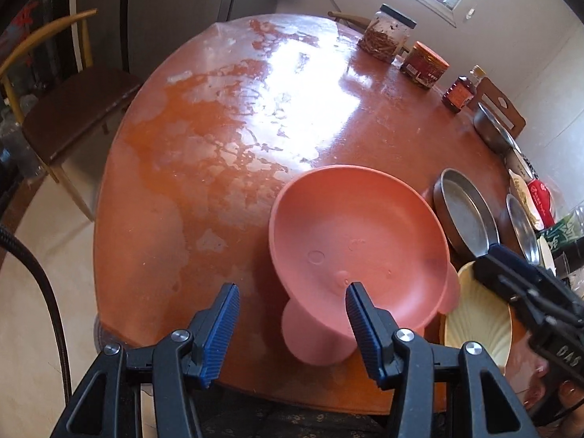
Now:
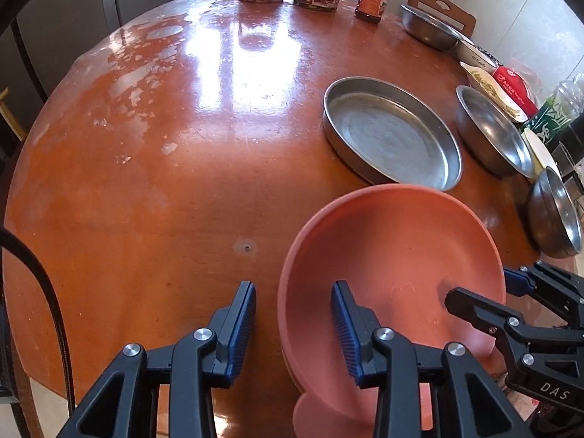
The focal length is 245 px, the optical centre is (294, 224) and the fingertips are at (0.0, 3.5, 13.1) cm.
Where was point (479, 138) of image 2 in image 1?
[512, 236]
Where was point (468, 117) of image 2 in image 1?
[509, 221]
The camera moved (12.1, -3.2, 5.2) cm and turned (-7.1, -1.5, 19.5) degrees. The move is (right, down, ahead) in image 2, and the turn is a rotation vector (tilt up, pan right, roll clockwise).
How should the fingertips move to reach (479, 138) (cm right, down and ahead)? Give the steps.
In image 1: (512, 236)
Lens distortion: too large to triangulate
Depth by eye ≈ 19.5 cm
Right of the camera ≈ 19.9 cm
Down from the camera ≈ -9.3 cm
Offset = (right, down, depth) - fingertips = (19.9, -9.3, 19.5) - (0.0, 3.5, 13.1) = (19.9, -12.8, 6.4) cm
If I closed now, would that point be between the fingertips? no
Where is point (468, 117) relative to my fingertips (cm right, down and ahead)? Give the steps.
In image 1: (509, 221)
Lens distortion: too large to triangulate
Depth by eye ≈ 19.7 cm
Right of the camera ≈ 18.8 cm
Down from the camera ≈ -11.6 cm
Offset = (right, down, depth) - fingertips = (18.8, -11.6, 19.7) - (0.0, 3.5, 13.1) = (18.8, -15.1, 6.6) cm
If I closed now, would that point be between the fingertips? no
